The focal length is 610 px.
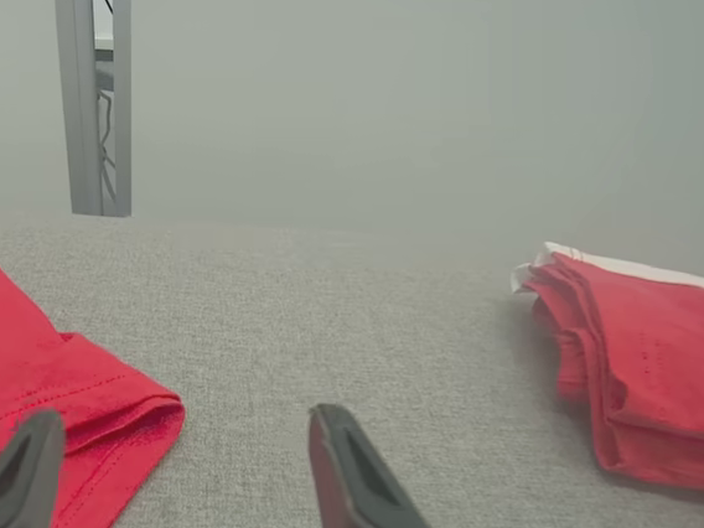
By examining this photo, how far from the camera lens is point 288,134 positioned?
2.216 feet

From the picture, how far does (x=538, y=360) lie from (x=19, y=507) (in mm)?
264

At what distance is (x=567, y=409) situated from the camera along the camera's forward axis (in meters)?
0.275

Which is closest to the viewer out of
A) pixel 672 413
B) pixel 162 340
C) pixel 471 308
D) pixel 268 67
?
pixel 672 413

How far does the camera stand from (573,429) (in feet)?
0.863

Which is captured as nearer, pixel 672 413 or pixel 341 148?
pixel 672 413

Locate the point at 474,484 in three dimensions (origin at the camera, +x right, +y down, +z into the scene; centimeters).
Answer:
(4.1, 7.5, 22.2)

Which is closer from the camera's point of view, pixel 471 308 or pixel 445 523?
pixel 445 523

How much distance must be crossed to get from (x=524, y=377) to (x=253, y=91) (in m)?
0.459

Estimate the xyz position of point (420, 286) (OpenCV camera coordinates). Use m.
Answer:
(0.035, 0.013, 0.357)

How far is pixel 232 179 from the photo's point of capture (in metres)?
0.689

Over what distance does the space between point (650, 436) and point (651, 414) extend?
0.013 m

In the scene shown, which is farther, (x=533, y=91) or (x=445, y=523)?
(x=533, y=91)

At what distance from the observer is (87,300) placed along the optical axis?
0.279 m

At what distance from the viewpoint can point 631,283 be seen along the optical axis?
30.6 cm

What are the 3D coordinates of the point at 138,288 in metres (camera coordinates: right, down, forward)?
(-0.107, 0.012, 0.301)

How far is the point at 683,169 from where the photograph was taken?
75.8 cm

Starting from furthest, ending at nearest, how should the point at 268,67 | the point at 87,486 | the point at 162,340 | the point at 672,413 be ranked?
the point at 268,67 → the point at 162,340 → the point at 672,413 → the point at 87,486

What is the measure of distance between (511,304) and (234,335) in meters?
0.155

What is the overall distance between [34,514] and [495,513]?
16.9cm

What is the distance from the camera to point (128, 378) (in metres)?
0.200

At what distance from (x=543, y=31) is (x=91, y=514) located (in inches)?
24.96

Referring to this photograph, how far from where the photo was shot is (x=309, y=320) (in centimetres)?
30.1
